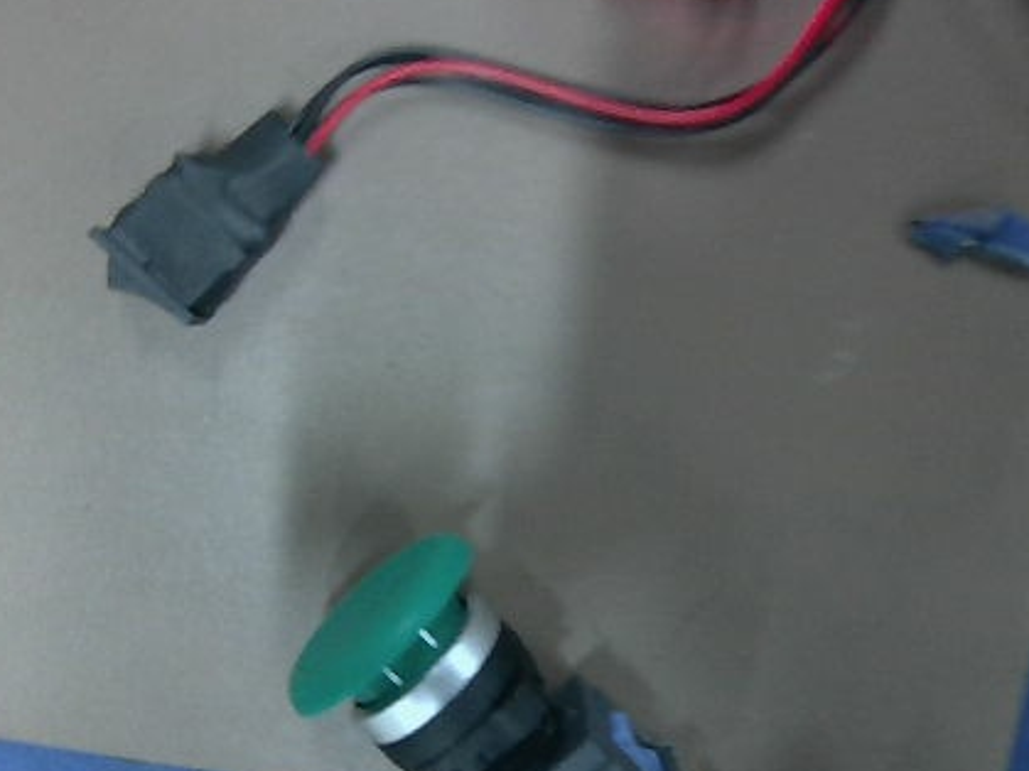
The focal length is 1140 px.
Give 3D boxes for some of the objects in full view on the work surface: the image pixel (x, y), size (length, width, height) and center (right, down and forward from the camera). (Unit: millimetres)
green push button switch: [391, 627], [35, 16, 37], [-20, 39, 191] mm

